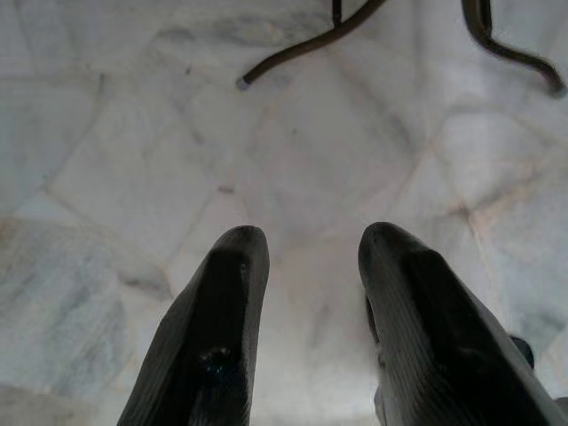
From the camera's point of view, which is nearer: the surface at [161, 120] or the surface at [544, 353]? -> The surface at [544, 353]
The surface at [532, 144] and the surface at [432, 252]: which is further from the camera? -> The surface at [532, 144]
Compute the depth of the surface at [64, 337] in camera coordinates. Use centimetres. -> Around 73.2 cm
What's the distance from my viewpoint to the surface at [51, 224] (centimetres)? -> Around 81.8 cm
Quick sanity check: the surface at [39, 385] more than 200 cm out from the camera? Write 1 for yes and 0 for no. -> 0
Using depth, how far is the surface at [39, 385] from the surface at [64, 337] (centimetres)? -> Around 10.0 cm
